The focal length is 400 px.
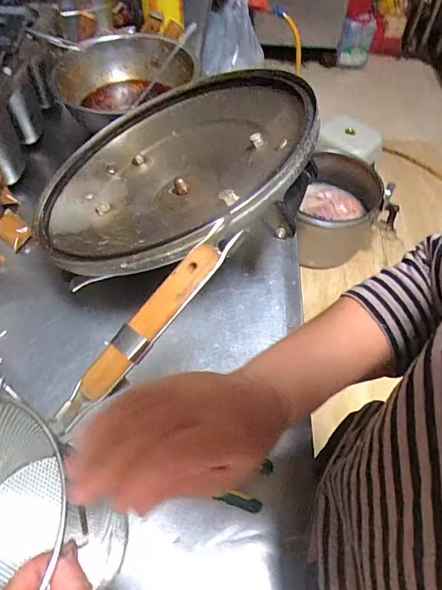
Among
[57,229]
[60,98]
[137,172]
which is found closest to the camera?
[57,229]

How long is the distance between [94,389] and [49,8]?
2.474 feet

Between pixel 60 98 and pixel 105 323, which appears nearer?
pixel 105 323

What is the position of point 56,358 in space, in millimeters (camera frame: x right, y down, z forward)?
(-215, 84, 528)

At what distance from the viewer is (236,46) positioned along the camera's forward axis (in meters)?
1.52

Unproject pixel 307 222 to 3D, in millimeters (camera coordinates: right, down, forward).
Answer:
(291, -246, 1363)

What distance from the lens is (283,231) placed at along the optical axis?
0.47m

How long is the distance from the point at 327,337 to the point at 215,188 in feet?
0.94

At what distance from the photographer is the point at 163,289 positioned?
0.30 metres

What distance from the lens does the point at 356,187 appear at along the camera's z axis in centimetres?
156.0

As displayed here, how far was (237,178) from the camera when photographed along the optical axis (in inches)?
19.66

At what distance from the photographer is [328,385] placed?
0.983ft

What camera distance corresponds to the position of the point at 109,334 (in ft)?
1.77

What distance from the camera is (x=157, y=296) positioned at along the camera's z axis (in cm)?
30.2

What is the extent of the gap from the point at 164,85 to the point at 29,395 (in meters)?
0.65

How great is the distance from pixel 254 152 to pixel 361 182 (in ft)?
3.81

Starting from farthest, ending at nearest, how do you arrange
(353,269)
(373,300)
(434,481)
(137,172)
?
1. (353,269)
2. (137,172)
3. (373,300)
4. (434,481)

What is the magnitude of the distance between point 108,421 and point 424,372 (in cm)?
18.8

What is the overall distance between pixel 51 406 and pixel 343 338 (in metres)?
0.38

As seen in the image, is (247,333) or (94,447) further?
(247,333)

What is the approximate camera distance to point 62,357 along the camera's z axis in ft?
1.74

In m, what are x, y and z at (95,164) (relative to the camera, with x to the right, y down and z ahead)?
(-0.189, -0.197, 0.609)
